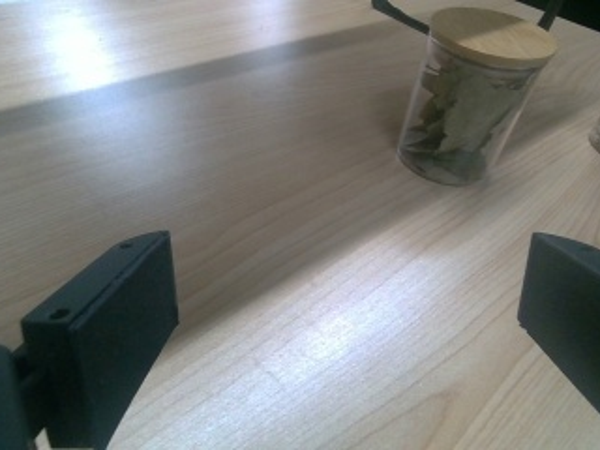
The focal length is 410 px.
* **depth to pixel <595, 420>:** 15.9 centimeters
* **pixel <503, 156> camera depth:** 28.0 centimeters
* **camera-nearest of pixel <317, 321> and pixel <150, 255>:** pixel <150, 255>
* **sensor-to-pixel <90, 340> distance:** 6.5 centimeters
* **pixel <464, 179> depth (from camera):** 25.0 centimeters
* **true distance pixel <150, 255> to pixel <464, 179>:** 21.4 centimeters
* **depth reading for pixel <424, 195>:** 24.5 centimeters
